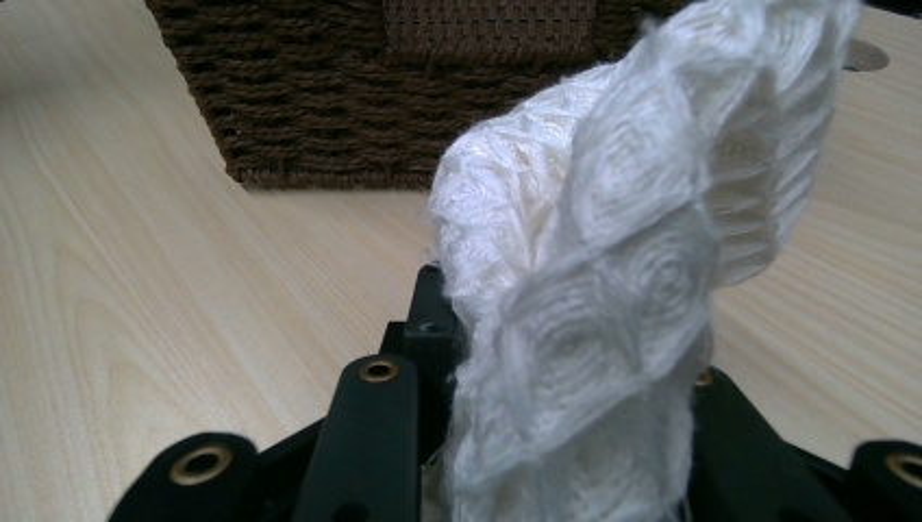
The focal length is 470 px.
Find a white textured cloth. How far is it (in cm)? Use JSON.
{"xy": [618, 196], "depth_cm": 5.9}
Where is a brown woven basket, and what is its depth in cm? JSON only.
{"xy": [340, 85], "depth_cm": 20.0}
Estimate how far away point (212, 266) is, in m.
0.218
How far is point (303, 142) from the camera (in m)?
0.223
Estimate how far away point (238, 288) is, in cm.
21.0
